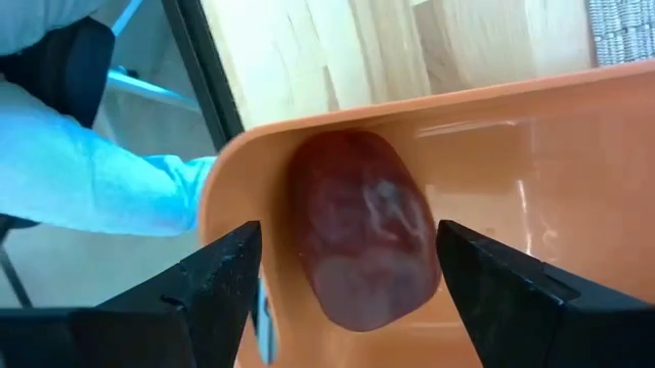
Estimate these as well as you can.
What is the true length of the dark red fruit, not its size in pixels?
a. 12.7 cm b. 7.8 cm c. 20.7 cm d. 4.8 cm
b

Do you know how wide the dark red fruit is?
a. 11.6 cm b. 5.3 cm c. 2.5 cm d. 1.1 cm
b

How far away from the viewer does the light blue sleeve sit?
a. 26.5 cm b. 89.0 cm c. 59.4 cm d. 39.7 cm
c

